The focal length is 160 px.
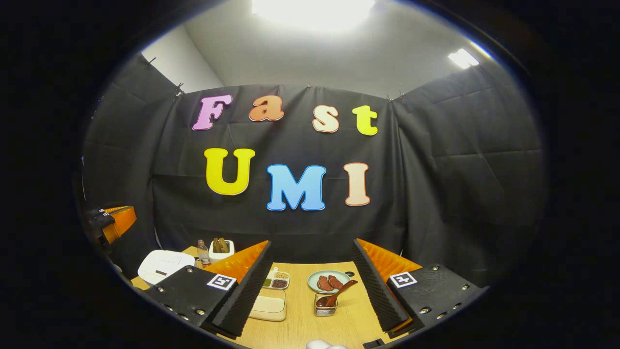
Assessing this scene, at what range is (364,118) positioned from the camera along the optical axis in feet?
3.427

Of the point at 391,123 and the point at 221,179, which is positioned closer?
the point at 221,179

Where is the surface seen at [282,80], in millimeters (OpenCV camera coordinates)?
(-476, -1792, 2071)

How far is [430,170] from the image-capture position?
0.758 metres

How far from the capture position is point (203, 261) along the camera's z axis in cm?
47.3

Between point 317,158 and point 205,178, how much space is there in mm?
704

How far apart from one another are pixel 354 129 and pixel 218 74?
105.89 inches

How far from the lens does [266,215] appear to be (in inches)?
33.62

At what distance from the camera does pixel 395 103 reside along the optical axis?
3.524 feet

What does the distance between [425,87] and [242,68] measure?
2517 mm

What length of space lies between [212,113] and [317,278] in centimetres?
126.6

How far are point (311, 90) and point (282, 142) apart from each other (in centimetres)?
54.4

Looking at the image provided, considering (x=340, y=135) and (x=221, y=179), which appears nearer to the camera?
(x=221, y=179)

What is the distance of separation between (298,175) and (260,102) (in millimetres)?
626

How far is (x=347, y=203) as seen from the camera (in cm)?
92.0

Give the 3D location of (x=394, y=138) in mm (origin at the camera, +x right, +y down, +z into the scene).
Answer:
(611, -324, 1013)

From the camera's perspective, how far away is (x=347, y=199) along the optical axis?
92.5cm

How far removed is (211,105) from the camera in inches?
32.40

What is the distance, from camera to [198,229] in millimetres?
740

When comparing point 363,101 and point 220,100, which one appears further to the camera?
point 363,101

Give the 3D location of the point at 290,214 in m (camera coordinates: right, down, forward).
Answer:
(-0.124, 0.245, 0.878)
